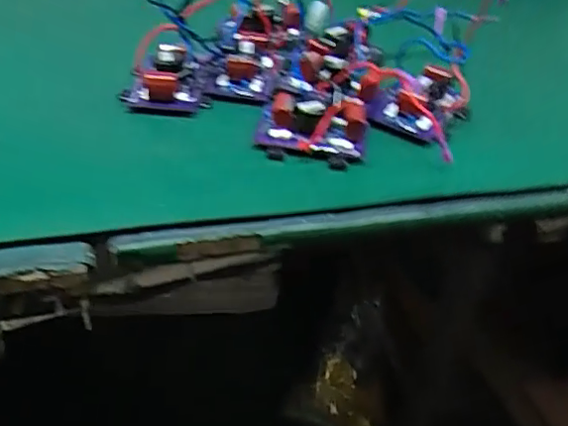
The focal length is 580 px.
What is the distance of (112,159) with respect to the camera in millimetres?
714

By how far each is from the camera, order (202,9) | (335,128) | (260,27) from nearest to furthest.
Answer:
(335,128) < (202,9) < (260,27)

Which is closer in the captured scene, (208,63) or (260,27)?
(208,63)

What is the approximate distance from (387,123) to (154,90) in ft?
0.714

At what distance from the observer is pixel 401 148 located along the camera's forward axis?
1.687 ft

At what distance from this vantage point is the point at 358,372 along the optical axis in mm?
1058

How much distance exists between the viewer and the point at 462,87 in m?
0.562

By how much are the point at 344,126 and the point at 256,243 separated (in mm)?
147

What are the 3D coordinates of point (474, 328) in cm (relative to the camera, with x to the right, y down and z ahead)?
(28.5, 17.3, 85.8)

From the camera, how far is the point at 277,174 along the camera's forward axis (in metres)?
0.497

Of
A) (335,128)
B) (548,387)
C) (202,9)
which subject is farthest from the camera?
(548,387)

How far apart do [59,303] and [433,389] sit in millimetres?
659

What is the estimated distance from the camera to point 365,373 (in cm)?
105.4

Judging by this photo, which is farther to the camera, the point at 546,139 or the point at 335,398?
the point at 335,398

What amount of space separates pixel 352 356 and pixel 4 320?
70.8 cm

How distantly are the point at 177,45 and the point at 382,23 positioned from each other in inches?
9.08

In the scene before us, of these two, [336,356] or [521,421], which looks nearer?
[521,421]

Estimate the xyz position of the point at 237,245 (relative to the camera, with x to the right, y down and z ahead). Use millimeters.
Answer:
(-34, 24, 428)

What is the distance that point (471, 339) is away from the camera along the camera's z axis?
870 mm

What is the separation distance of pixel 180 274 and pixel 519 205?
289 millimetres

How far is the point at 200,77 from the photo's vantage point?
0.574m

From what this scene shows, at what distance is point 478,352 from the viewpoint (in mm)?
872

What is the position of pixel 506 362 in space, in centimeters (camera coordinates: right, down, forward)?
(33.5, 22.5, 86.4)
